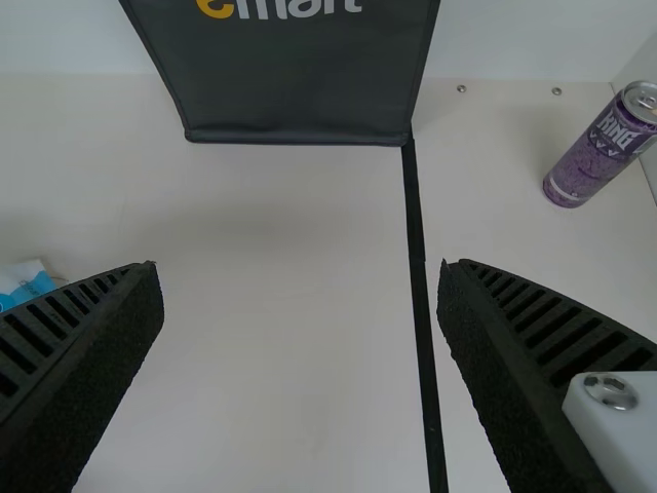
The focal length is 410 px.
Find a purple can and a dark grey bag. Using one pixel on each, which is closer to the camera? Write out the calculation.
Purple can: at (601, 150), depth ≈ 40.9 cm
Dark grey bag: at (299, 92), depth ≈ 47.0 cm
Comparison: 40.9 < 47.0
Closer to the camera: purple can
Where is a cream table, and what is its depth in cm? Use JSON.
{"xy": [267, 359], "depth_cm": 41.8}
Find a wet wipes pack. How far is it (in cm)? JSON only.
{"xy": [28, 290], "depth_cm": 44.4}
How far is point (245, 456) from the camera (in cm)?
37.9
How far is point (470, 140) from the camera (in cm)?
54.8
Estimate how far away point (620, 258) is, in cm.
47.6
